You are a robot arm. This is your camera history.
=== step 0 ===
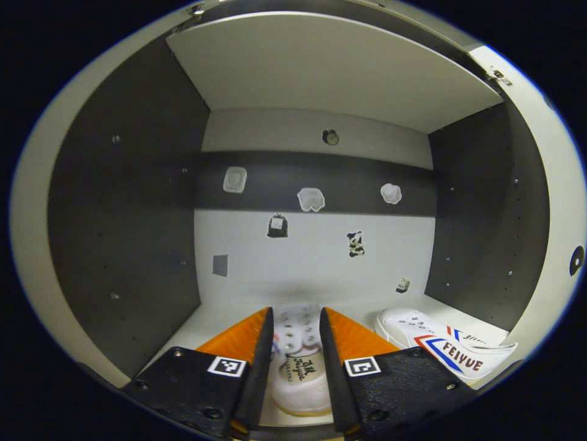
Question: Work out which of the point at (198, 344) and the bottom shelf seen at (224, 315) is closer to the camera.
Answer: the point at (198, 344)

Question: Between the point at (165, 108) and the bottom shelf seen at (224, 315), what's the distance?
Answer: around 370 mm

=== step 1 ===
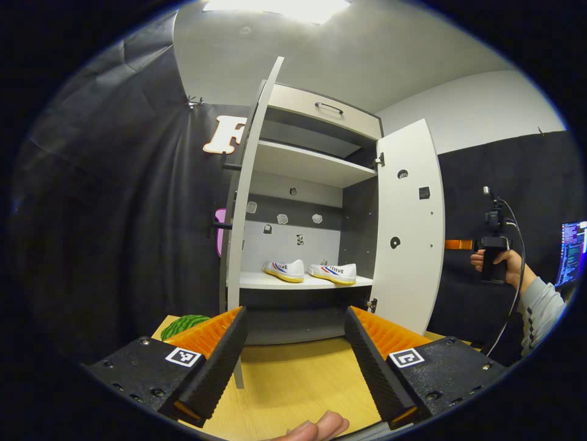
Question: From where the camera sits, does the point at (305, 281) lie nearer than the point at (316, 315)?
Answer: yep

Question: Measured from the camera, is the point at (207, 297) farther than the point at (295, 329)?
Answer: yep

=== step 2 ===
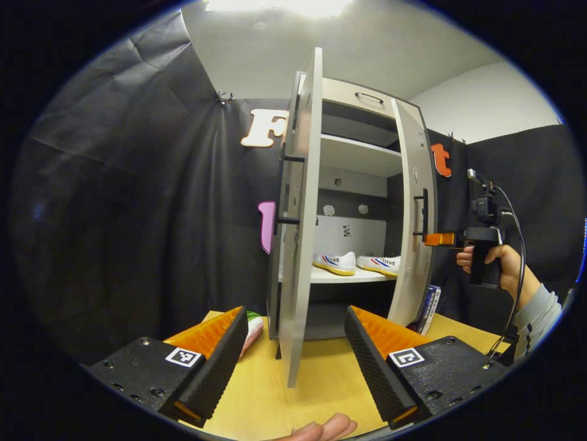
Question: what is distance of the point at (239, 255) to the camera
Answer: around 939 mm

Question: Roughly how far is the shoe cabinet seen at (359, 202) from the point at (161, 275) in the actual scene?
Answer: around 849 mm

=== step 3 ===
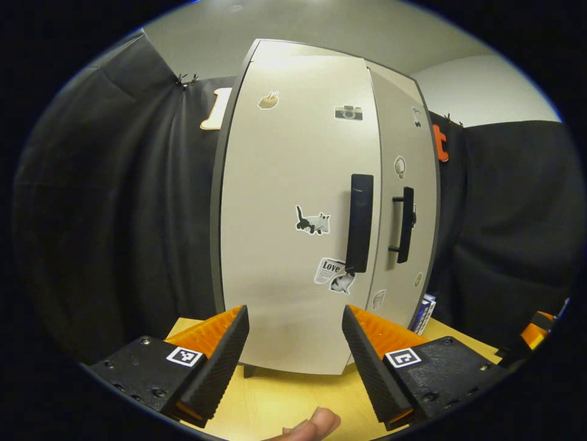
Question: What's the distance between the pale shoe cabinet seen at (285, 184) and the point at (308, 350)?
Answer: around 351 mm

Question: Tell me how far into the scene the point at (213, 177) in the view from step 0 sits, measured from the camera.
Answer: around 296 mm

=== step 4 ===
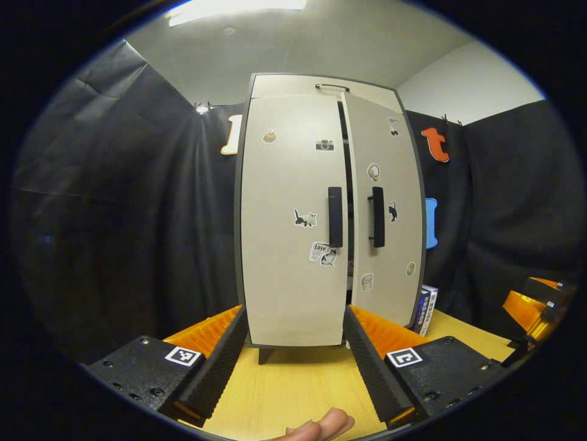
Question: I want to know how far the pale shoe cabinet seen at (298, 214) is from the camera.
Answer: around 433 mm

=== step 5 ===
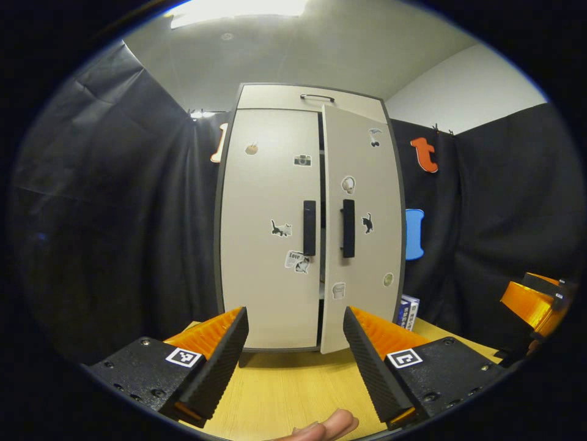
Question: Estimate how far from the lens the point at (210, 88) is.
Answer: around 1401 mm

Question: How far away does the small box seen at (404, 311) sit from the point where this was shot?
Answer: around 461 mm

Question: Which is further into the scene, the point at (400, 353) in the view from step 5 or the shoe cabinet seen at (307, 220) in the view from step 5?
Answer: the shoe cabinet seen at (307, 220) in the view from step 5

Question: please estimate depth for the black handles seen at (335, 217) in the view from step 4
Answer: around 424 mm

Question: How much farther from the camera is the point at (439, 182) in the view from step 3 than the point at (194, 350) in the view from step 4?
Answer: 315 mm

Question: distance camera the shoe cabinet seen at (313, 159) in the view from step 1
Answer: around 608 mm

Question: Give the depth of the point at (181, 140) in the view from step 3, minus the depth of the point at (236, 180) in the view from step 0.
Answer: 430 mm

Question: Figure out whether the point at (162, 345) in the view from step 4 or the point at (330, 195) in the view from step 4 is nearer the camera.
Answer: the point at (162, 345) in the view from step 4

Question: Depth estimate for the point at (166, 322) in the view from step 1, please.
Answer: around 595 mm

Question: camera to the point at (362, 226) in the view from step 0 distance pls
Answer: around 326 mm

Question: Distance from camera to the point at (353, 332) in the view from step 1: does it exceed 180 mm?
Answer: nope

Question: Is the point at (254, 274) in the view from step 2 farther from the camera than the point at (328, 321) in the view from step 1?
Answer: yep

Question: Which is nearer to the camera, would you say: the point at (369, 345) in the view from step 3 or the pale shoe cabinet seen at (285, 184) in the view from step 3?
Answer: the point at (369, 345) in the view from step 3

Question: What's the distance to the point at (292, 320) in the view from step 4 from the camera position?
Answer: around 420 mm

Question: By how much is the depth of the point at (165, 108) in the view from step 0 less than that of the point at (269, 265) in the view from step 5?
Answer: 278 mm

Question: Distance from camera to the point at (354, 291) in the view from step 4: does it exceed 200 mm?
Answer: yep

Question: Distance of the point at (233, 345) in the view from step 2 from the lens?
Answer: around 95 mm

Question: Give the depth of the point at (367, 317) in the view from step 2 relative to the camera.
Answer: around 118 mm

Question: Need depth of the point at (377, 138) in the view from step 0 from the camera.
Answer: around 316 mm

